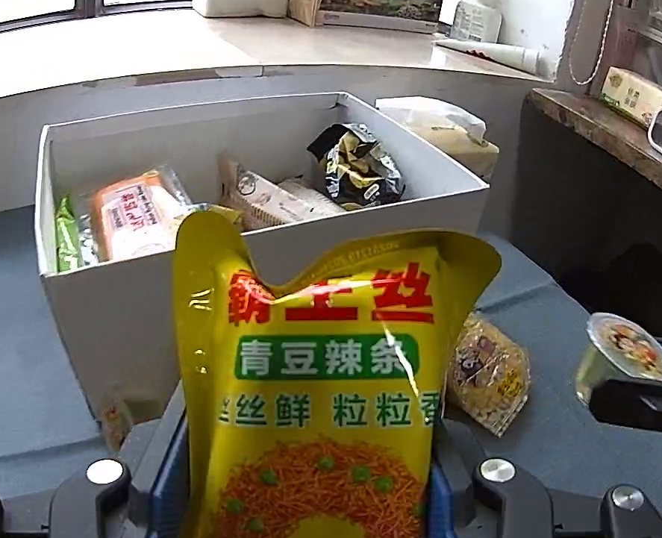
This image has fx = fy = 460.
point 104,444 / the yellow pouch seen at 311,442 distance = 217 mm.
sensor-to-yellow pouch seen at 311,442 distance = 84 mm.
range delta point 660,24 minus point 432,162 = 273 mm.
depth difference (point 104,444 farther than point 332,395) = 153 mm.
